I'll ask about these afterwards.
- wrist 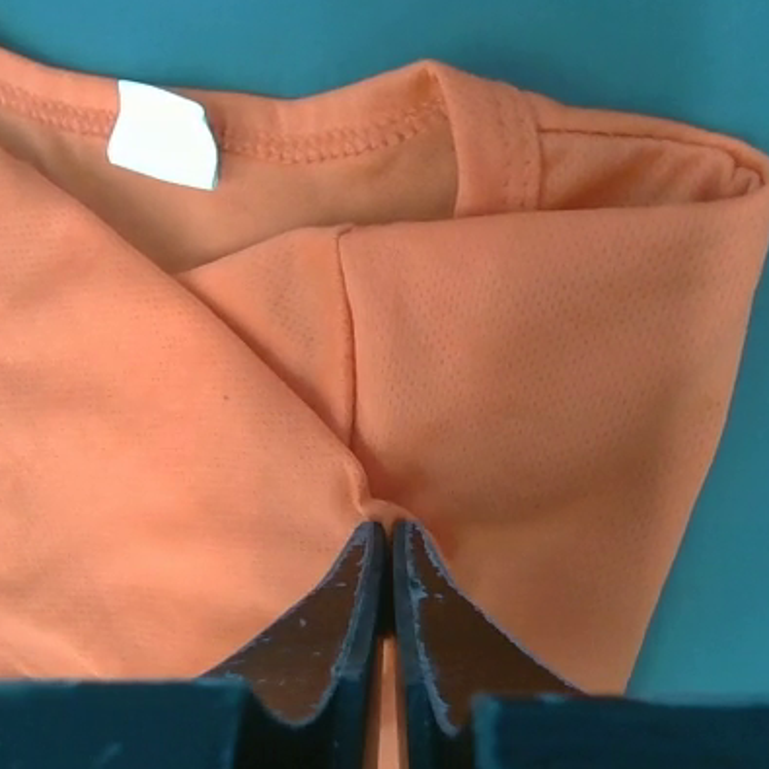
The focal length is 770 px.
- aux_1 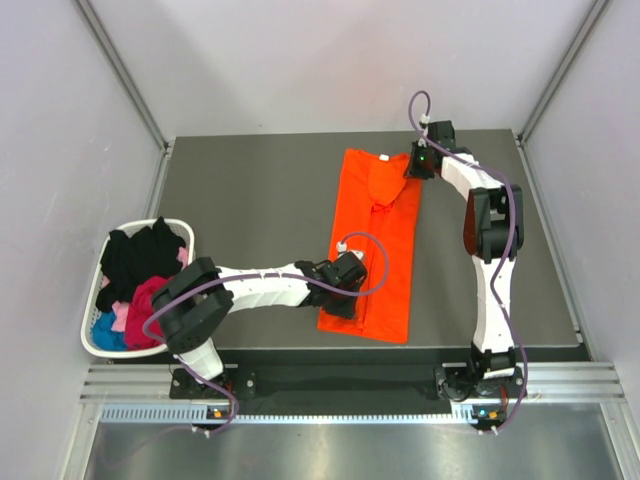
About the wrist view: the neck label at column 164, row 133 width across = 1.7 centimetres.
